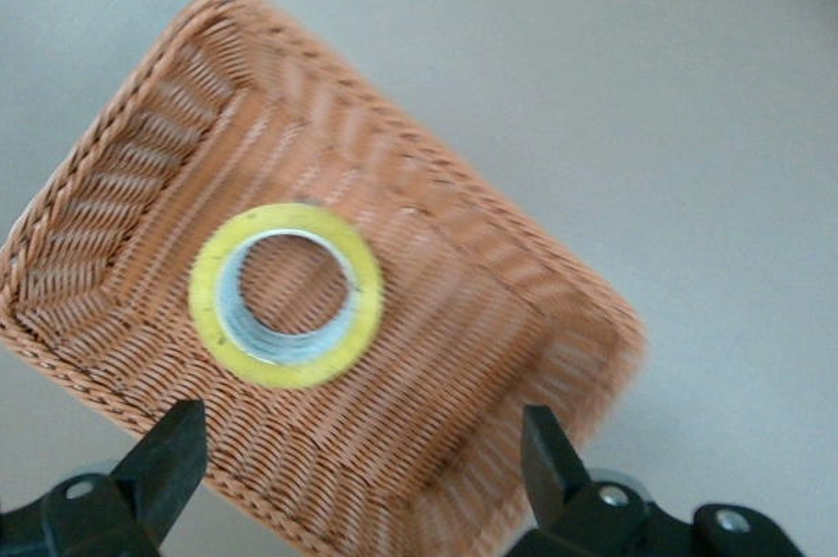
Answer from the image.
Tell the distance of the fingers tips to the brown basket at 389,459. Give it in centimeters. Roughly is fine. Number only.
25
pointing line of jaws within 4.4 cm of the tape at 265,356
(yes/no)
no
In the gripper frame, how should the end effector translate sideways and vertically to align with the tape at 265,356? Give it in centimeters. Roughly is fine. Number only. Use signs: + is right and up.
[-7, -3]
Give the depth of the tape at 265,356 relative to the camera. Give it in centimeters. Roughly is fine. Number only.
33
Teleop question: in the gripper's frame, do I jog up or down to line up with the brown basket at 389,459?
down
